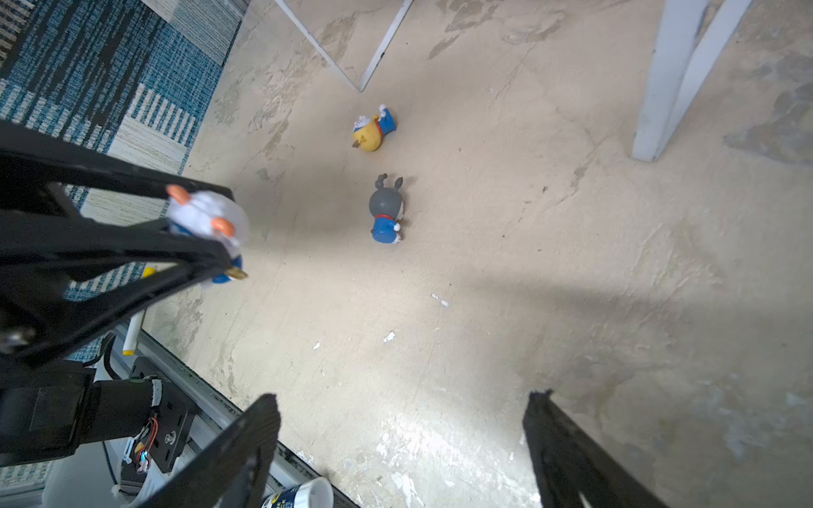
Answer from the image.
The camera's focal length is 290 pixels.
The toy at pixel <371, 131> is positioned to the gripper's left.
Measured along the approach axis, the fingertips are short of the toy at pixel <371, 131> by 9.0 inches.
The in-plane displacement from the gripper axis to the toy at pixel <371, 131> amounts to 1.0 inches left and 2.3 inches up.
